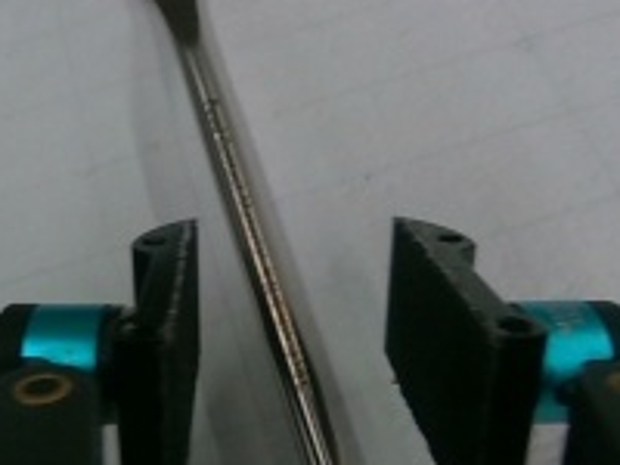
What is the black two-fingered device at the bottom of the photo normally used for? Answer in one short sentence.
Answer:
It is used for grasping and holding objects.
farther from camera: the spot at pixel (122, 144) or the spot at pixel (246, 438)?
Answer:
The spot at pixel (122, 144), I'd say.
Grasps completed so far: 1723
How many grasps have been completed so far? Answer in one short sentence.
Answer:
So far, 1723 grasps have been completed.
If I'm looking through this camera, how far away is the shaft near (268, 283)?
Answer:
Approximately 12.3 centimetres.
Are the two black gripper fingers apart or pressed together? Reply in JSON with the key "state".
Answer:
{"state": "apart"}
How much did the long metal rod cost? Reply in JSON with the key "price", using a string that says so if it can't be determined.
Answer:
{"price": "can't tell from the photo"}
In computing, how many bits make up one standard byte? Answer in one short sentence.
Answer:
A standard byte is made up of eight bits.
